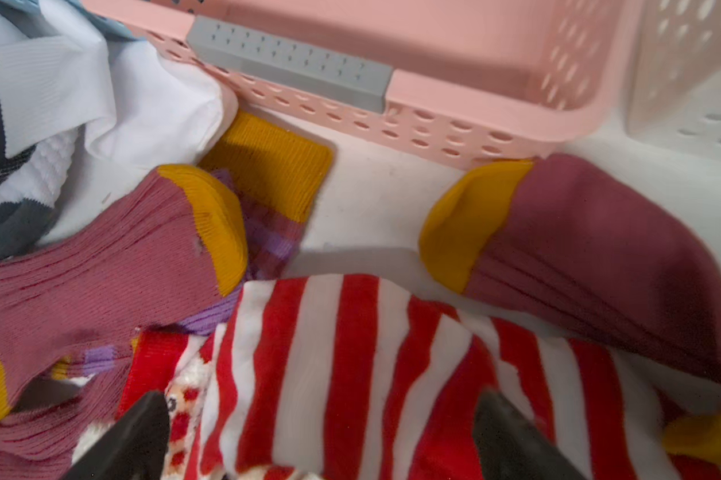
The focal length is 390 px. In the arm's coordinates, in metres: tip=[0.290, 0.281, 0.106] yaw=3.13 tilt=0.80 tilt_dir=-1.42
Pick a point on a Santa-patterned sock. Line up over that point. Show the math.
Santa-patterned sock: at (332, 339)
Spot straight below the gripper: (338, 390)
Error right in the picture ≈ -0.003 m
Error up in the picture ≈ 0.015 m
Picture right, in the arm's axes = (cos(yaw), sin(yaw)) = (cos(3.13), sin(3.13)) = (-1.000, 0.012)
Picture up, in the arm's axes = (-sin(yaw), cos(yaw)) = (-0.012, -1.000)
Move = error right * picture right + error up * picture up = -0.003 * (-1.000, 0.012) + 0.015 * (-0.012, -1.000) = (0.003, -0.015) m
Target = tip + move = (0.290, 0.281) + (0.003, -0.015) = (0.293, 0.266) m
Length of the move = sqrt(0.003^2 + (-0.015)^2) = 0.015 m
Lined up already (within 0.02 m)? 0.015 < 0.02, so yes
